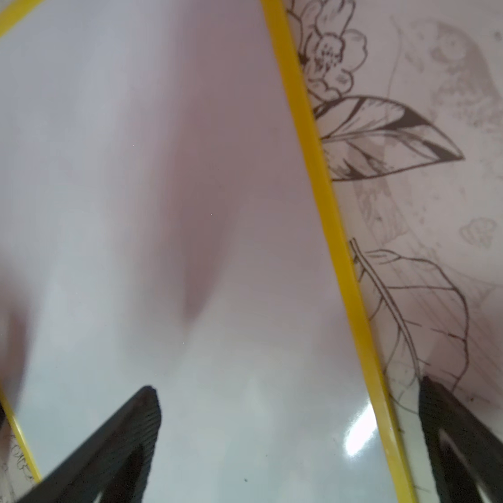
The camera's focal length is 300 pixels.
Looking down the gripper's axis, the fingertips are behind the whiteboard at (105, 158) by 5 centimetres.
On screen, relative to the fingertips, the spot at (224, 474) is lower.
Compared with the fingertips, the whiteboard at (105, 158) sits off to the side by 7 centimetres left.
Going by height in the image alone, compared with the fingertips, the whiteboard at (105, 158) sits higher.
